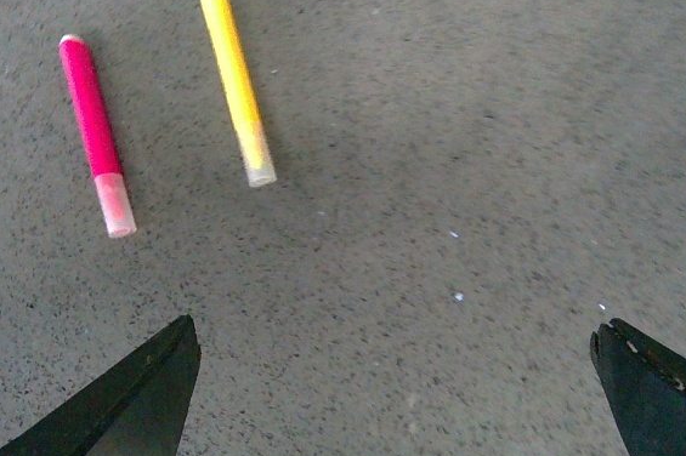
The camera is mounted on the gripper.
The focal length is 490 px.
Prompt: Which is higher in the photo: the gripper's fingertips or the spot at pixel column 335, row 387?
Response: The gripper's fingertips

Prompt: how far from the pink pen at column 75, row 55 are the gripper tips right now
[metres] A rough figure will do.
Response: About 0.29 metres

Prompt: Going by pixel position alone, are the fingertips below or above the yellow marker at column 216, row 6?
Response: Below

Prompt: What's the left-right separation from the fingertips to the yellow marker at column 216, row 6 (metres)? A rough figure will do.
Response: Left by 0.09 metres

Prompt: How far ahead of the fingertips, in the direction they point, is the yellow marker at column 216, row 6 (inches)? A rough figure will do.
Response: About 10 inches

